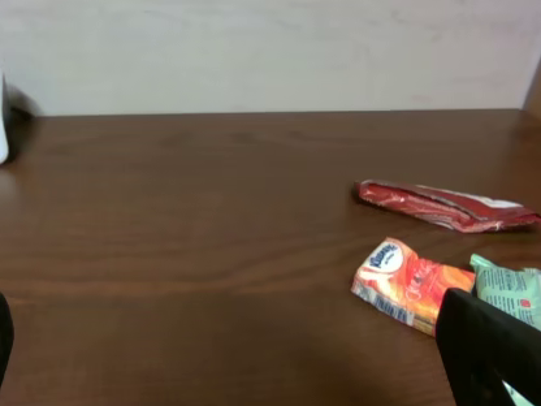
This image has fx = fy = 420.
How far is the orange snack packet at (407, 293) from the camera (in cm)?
32.3
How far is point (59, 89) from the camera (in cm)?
58.4
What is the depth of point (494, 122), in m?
0.62
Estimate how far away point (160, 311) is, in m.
0.31
